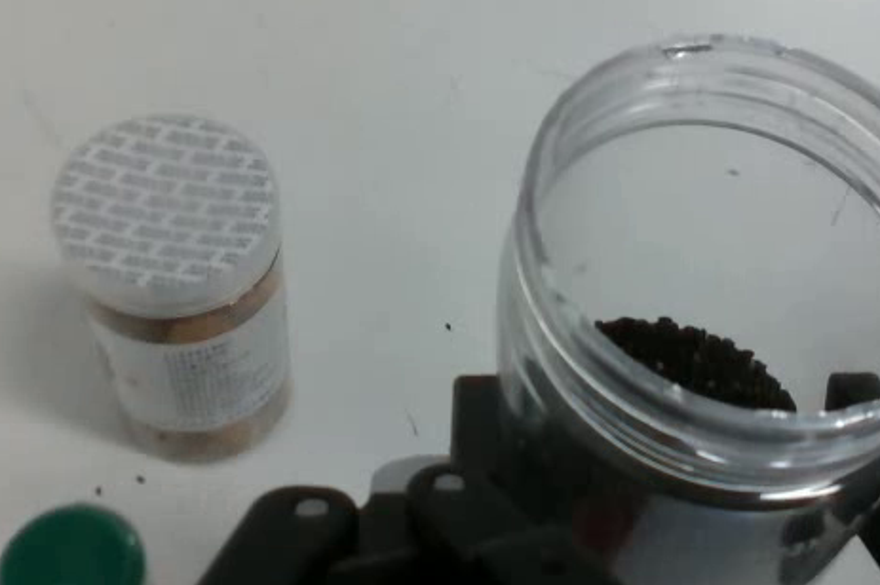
Would a small pan to the left move the green cap at (x=73, y=566) closer to the edge of the picture?
1) yes
2) no
2) no
If this picture were rotated 90 degrees clockwise, which of the jar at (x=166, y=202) or the green cap at (x=73, y=566) would be further left?
1) the green cap
2) the jar
1) the green cap
